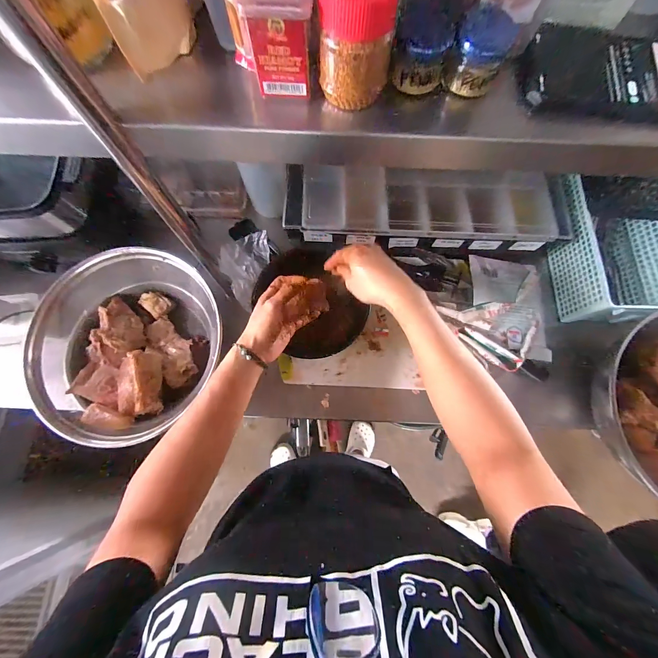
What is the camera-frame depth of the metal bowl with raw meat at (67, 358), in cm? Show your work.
Edges: (124, 246), (124, 447)
Actual size parallel to the image plane ≈ 30.3 cm
Size in pixels = 447 − 246 = 201 px
Focal length ≈ 300 px
Distance from the camera = focal length × actual size ÷ size in pixels = 300 × 30.3 ÷ 201 = 45.2 cm
